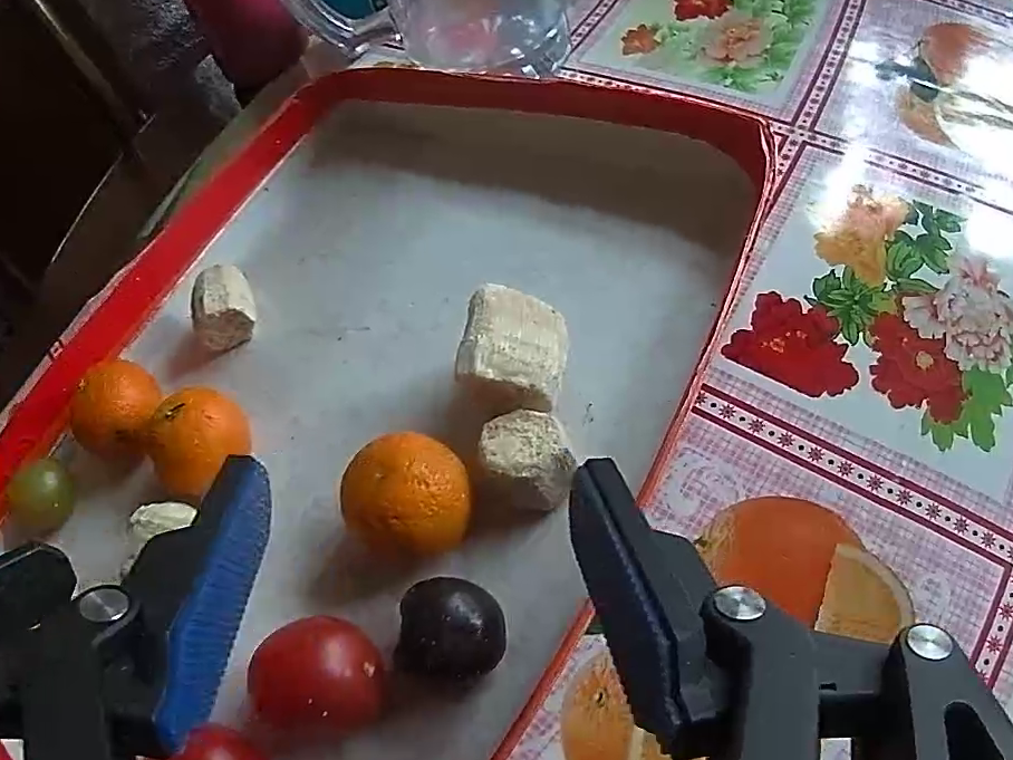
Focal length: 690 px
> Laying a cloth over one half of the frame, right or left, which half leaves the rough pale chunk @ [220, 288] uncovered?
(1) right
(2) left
1
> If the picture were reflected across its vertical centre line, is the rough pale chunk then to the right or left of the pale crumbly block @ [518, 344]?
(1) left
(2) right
2
